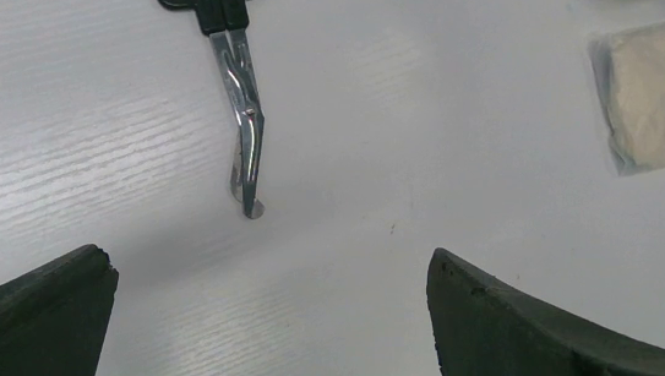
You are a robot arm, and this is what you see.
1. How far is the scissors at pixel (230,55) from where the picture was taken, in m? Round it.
It's about 0.27 metres away.
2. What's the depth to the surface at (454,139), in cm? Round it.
The depth is 32 centimetres.
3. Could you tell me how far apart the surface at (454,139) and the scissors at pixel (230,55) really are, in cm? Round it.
14 centimetres
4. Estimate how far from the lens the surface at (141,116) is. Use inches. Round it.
About 10 inches.
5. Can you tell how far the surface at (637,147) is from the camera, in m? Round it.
Its depth is about 0.36 metres.
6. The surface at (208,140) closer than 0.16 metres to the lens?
No.
